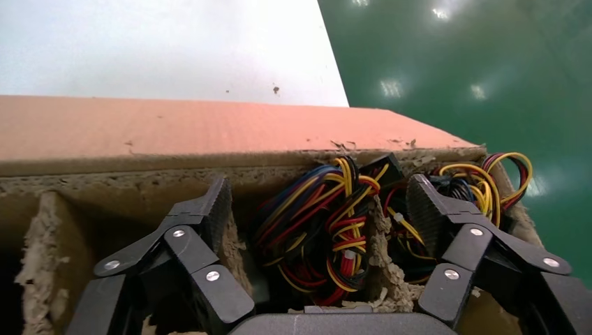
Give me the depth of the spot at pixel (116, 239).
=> 205 mm.
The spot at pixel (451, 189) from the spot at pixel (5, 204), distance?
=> 256 mm.
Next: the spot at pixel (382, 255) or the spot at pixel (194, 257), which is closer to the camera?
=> The spot at pixel (194, 257).
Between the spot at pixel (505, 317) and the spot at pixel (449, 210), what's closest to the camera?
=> The spot at pixel (449, 210).
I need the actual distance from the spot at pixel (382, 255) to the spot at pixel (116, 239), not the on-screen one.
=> 175 mm.
